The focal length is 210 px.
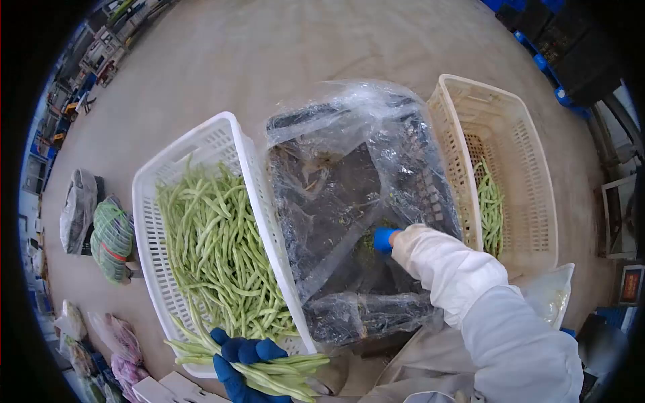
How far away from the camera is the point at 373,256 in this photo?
0.648m

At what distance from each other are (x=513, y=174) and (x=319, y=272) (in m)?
0.810

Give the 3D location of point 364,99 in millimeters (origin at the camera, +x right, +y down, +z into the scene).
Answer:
(62, -251, 408)

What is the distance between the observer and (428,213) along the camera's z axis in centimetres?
47.0

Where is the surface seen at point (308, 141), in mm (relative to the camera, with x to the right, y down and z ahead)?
(-63, -160, 445)

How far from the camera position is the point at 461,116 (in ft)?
2.020

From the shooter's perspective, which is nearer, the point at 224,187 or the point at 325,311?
the point at 325,311

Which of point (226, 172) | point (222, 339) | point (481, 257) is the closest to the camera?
point (222, 339)

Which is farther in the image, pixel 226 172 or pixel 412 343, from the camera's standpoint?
pixel 226 172

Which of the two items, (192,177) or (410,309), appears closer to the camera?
(410,309)

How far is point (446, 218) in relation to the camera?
0.400 meters

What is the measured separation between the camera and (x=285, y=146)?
1.403 ft

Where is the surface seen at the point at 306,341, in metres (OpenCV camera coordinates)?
(-0.057, 0.248, 0.340)

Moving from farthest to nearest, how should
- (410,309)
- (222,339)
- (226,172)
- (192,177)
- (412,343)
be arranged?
(226,172)
(192,177)
(412,343)
(410,309)
(222,339)

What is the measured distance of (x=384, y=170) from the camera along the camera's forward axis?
0.512 m

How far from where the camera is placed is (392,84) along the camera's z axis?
42.9 cm

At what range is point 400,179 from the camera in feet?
1.636

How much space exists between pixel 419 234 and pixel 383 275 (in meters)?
0.264

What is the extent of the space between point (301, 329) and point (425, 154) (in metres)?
0.448

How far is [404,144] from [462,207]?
0.718 ft

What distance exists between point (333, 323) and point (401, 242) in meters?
0.208

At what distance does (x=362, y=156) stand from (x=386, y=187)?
0.110 m

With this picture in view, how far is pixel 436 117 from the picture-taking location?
51.3 centimetres
